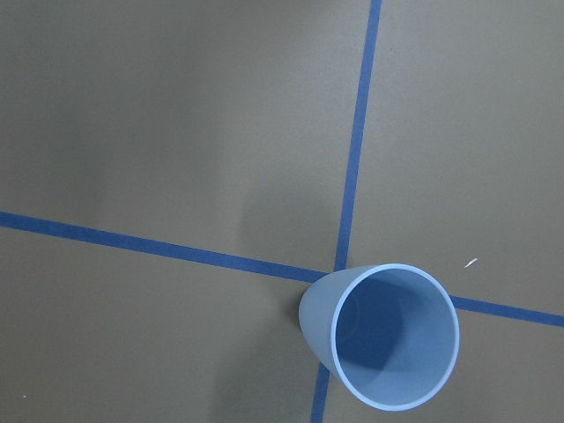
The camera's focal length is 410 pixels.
Input: The spot at pixel (129, 77) and the spot at pixel (447, 75): which of them is farther from the lens?
Output: The spot at pixel (447, 75)
Input: How far away from the viewer does the spot at pixel (467, 29) sit? No need to be exact.
Output: About 387 millimeters
Input: How far from the spot at pixel (277, 180) is the spot at pixel (504, 236)? No need to be exact.
Output: About 215 millimeters
